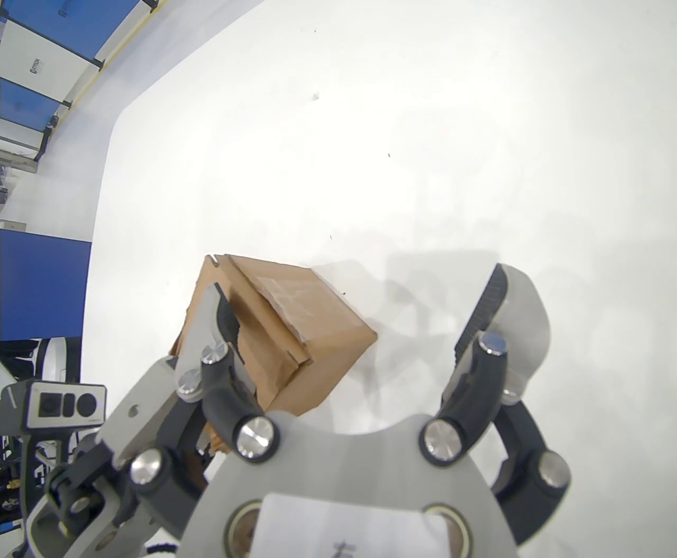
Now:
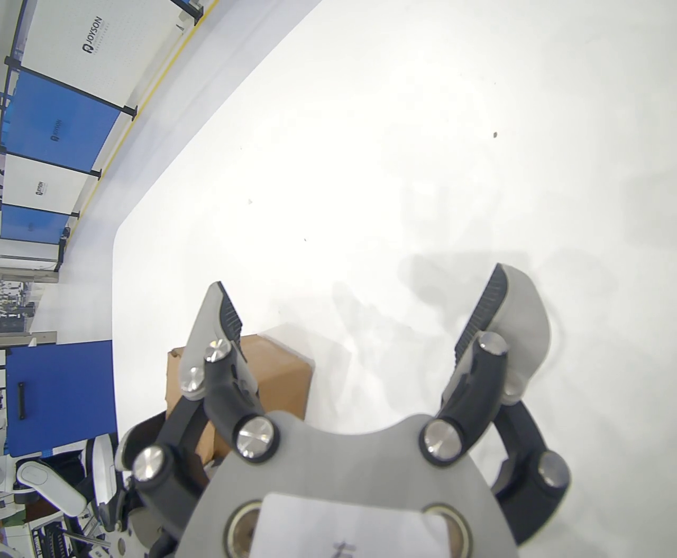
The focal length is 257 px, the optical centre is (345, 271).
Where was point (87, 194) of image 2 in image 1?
[83, 83]
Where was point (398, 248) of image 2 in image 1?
[528, 182]
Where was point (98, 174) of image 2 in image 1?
[100, 65]
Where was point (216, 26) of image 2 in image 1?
out of view
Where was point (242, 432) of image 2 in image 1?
on the gripper
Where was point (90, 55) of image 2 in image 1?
out of view
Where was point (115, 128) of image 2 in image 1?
[130, 18]
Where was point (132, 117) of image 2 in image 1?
[151, 9]
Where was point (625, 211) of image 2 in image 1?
out of view
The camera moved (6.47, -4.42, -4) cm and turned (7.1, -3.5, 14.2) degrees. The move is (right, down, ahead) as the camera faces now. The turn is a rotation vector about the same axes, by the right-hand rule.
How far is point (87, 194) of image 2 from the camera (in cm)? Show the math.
Same point in image 1: (83, 83)
Lens distortion: too large to triangulate
Estimated depth ≈ 355.9 cm
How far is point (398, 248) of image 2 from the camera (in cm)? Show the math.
Same point in image 1: (528, 182)
Lens distortion: small
With the camera's turn undone = (528, 182) rotated by (-7.1, 3.5, -14.2) degrees = (519, 170)
Shift in x = 519 - 398 = 121 px
Pixels from centre = 519 - 345 = 174 px
Depth = (focal length * move right - pixels from centre * move ahead) / shift = (257 * 6.47 - 174 * (-4)) / 121 = (1662.79 - (-696)) / 121 = 2358.79 / 121 = 19.5 cm
